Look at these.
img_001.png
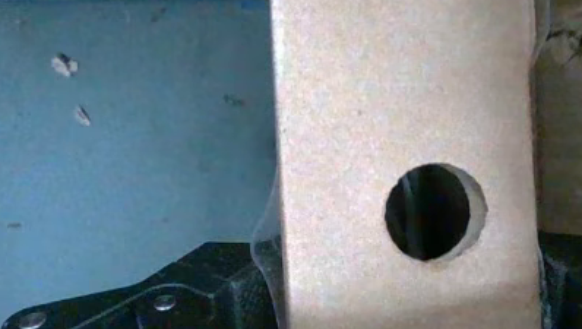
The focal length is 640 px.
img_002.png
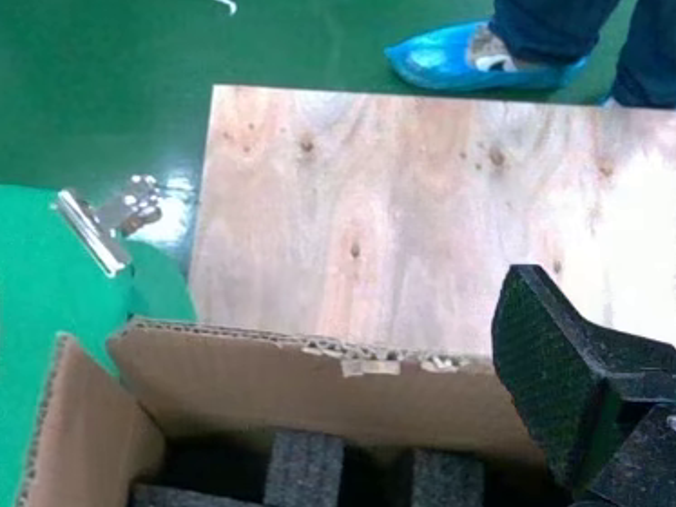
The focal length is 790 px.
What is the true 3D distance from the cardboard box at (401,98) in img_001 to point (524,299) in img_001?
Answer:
1.8in
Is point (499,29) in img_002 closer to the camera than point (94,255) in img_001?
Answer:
no
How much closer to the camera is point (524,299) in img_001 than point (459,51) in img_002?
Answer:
44.9in
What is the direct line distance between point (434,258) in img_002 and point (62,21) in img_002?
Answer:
31.9in
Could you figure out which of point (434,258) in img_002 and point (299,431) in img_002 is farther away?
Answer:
point (434,258) in img_002
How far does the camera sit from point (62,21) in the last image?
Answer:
53.9in
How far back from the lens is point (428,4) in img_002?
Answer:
55.0in
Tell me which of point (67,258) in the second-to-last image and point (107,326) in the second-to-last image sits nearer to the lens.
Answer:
point (107,326) in the second-to-last image
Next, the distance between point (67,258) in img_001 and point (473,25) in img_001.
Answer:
8.4in
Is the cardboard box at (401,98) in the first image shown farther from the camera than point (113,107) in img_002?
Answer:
no
